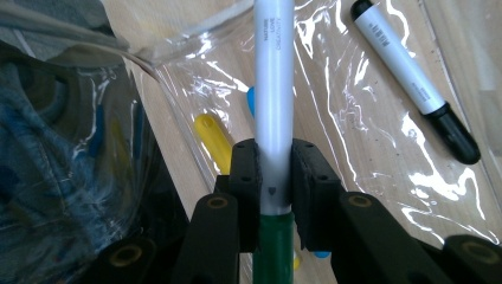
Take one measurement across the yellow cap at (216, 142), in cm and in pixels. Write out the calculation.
Physical span: about 1.5 cm
Endpoints: (207, 148), (224, 138)
Span in the image = sqrt((224 - 207)^2 + (148 - 138)^2) = 20 px
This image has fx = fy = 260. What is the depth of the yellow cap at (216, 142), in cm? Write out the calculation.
Distance = focal length * physical span / span in the image = 260 * 1.5 / 20 = 19.5 cm
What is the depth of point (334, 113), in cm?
18.8
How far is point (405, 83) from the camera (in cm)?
17.3
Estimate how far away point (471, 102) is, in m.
0.180
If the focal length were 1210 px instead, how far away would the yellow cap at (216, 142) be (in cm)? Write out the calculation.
Distance = focal length * physical span / span in the image = 1210 * 1.5 / 20 = 90.8 cm
